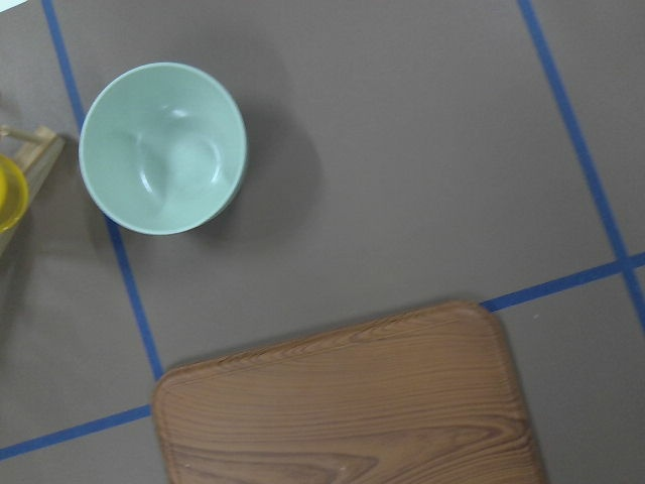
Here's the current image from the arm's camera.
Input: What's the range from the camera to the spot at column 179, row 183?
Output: 41.4 cm
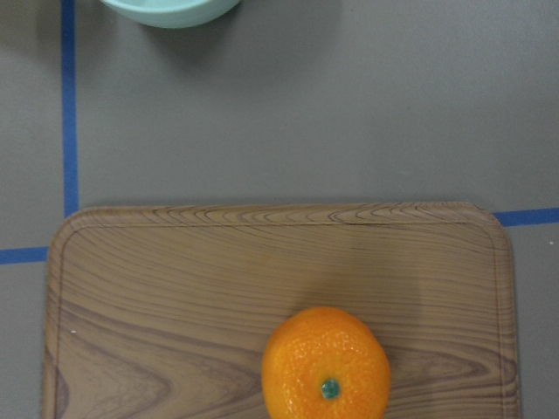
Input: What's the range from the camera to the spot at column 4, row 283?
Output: 27.6 cm
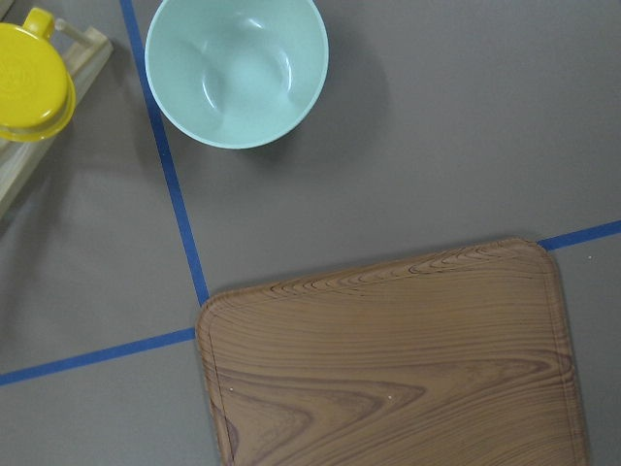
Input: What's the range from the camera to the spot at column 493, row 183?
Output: 37.5 cm
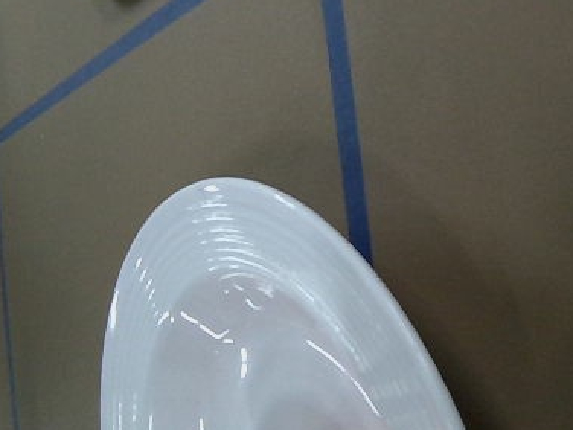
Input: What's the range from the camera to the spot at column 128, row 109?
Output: 36.3 cm
